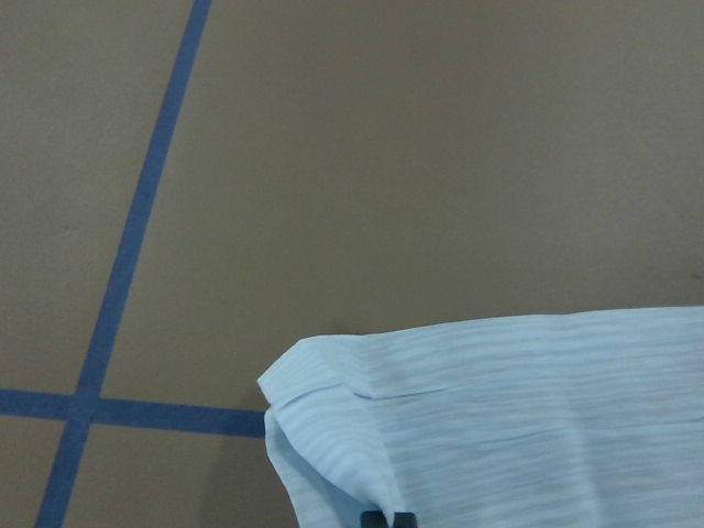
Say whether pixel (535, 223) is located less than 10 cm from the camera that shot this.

No.

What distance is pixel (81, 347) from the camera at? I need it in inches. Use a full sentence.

The distance between the lens and pixel (81, 347) is 8.3 in.

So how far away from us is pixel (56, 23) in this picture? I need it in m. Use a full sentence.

Seen from the camera, pixel (56, 23) lies at a depth of 0.284 m.

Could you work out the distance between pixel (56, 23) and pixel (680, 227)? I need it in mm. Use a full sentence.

The actual distance between pixel (56, 23) and pixel (680, 227) is close to 344 mm.

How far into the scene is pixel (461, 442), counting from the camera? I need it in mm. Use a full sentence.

The camera sees pixel (461, 442) at a depth of 198 mm.

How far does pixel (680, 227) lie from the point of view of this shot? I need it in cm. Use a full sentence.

The estimated depth of pixel (680, 227) from the camera is 24.1 cm.

